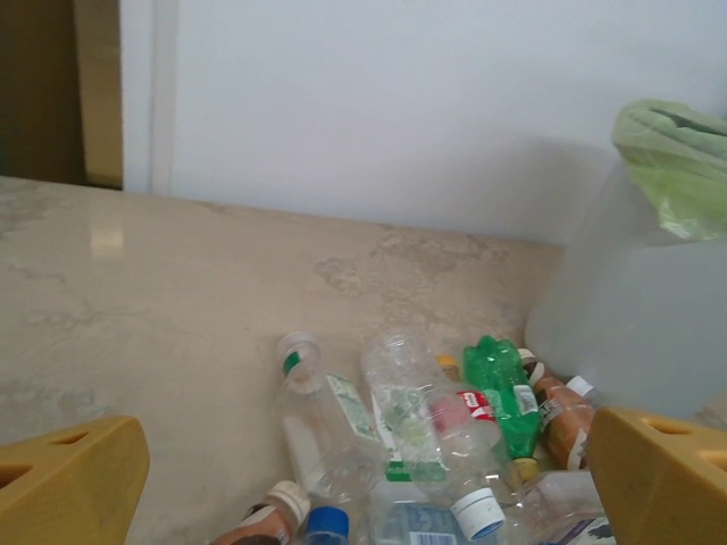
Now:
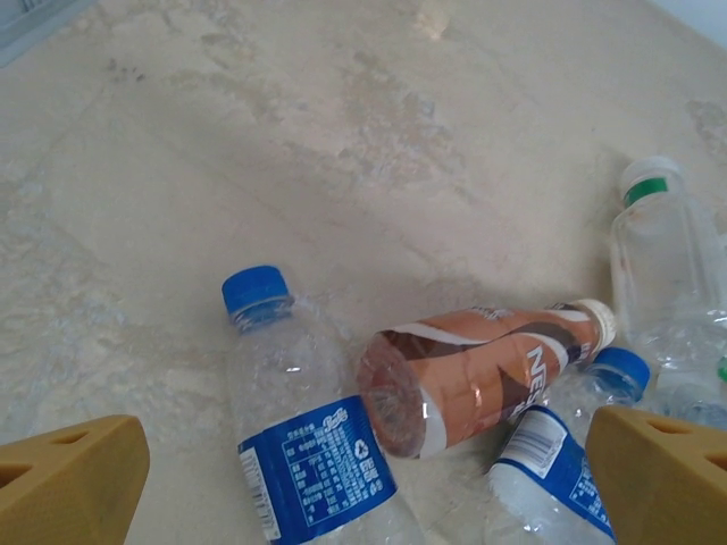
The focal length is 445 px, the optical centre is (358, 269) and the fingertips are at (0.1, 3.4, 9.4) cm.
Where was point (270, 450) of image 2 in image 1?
out of view
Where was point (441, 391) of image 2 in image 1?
out of view
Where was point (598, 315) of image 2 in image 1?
[283, 496]
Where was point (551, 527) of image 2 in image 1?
out of view
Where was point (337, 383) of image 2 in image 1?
out of view
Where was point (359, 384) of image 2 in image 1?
out of view
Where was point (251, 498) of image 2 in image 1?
out of view
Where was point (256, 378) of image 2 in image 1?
out of view
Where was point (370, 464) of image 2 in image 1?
out of view
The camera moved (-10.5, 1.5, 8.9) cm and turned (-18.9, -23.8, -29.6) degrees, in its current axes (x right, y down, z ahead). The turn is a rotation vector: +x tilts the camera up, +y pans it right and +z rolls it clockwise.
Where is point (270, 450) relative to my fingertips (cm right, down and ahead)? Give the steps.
In image 1: out of view, so can't triangulate
Estimated depth ≈ 16.6 cm
Right of the camera = (x - centre x) · depth / focal length = (270 - 358) · 16.6 / 445 = -3.3 cm
Down from the camera = (y - centre y) · depth / focal length = (450 - 269) · 16.6 / 445 = 6.8 cm
Offset = (right, down, depth) - fingertips = (-3.3, 6.8, 16.6) - (0.1, 3.4, 9.4) = (-3.4, 3.4, 7.2) cm
Would closing now pinch that exact spot? no
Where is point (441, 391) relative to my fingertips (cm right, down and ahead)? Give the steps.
In image 1: out of view, so can't triangulate
Estimated depth ≈ 17.8 cm
Right of the camera = (x - centre x) · depth / focal length = (441 - 358) · 17.8 / 445 = 3.3 cm
Down from the camera = (y - centre y) · depth / focal length = (391 - 269) · 17.8 / 445 = 4.9 cm
Offset = (right, down, depth) - fingertips = (3.3, 4.9, 17.8) - (0.1, 3.4, 9.4) = (3.2, 1.5, 8.4) cm
Would closing now pinch that exact spot? no
